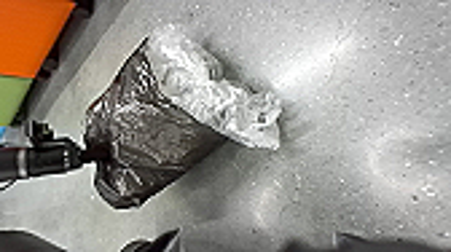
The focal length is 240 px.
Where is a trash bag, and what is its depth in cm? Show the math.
Pixel: (157, 143)
Opposite edges: (105, 95), (174, 180)
Size in pixels = √((174 − 105)² + (180 − 95)²) = 109 px
True size ≈ 22.7 cm
Distance = focal length × true size / size in pixels = 240 × 22.7 / 109 = 50.0 cm
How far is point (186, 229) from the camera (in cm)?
63.0
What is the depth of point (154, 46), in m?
0.434
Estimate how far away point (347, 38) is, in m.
0.413
